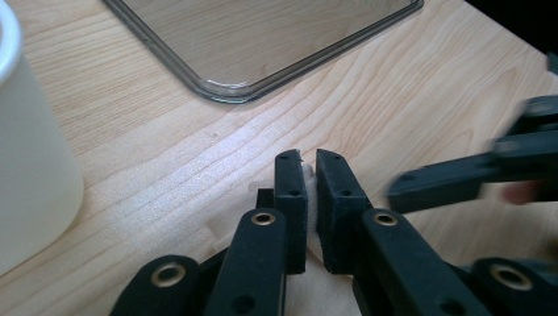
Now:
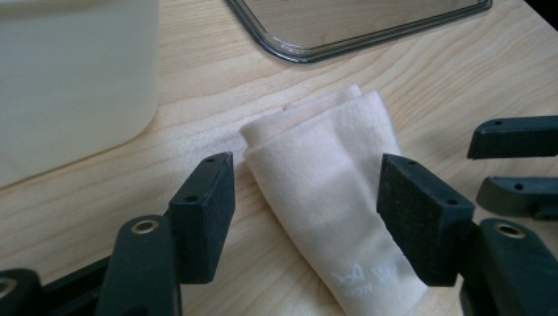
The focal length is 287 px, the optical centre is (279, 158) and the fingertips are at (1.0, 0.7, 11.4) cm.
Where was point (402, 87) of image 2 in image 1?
[353, 104]
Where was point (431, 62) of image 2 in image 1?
[377, 71]
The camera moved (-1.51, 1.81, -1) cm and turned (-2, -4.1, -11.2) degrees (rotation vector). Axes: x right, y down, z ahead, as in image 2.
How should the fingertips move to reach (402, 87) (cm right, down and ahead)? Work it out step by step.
In image 1: (353, 104)
Lens distortion: small
With the camera's turn undone = (353, 104) rotated by (2, 4.1, 11.2) degrees = (386, 110)
Parallax in y = 110 - 87 = 23 px
Pixels from centre = 110 - 158 = -48 px
Depth = (focal length * move down - pixels from centre * move ahead) / parallax = (287 * 1.81 - (-48) * (-1)) / 23 = (519.47 - 48) / 23 = 471.47 / 23 = 20.5 cm
Right of the camera = (x - centre x) * depth / focal length = (402 - 279) * 20.5 / 287 = 8.8 cm
Down from the camera = (y - centre y) * depth / focal length = (87 - 158) * 20.5 / 287 = -5.1 cm
From the fingertips = (right, down, depth) - fingertips = (8.8, -5.1, 20.5) - (1.0, 0.7, 11.4) = (7.8, -5.8, 9.1) cm
Would closing now pinch that exact spot? no
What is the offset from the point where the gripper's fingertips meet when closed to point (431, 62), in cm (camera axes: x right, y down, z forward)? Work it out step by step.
In image 1: (377, 71)
Lens distortion: small
With the camera's turn undone = (377, 71) rotated by (2, 4.1, 11.2) degrees = (418, 81)
Parallax in y = 81 - 62 = 19 px
Pixels from centre = 81 - 158 = -77 px
Depth = (focal length * move down - pixels from centre * move ahead) / parallax = (287 * 1.81 - (-77) * (-1)) / 19 = (519.47 - 77) / 19 = 442.47 / 19 = 23.3 cm
Right of the camera ~ 12.5 cm
Down from the camera ~ -7.9 cm
From the fingertips = (right, down, depth) - fingertips = (12.5, -7.9, 23.3) - (1.0, 0.7, 11.4) = (11.5, -8.6, 11.9) cm
Would closing now pinch that exact spot? no
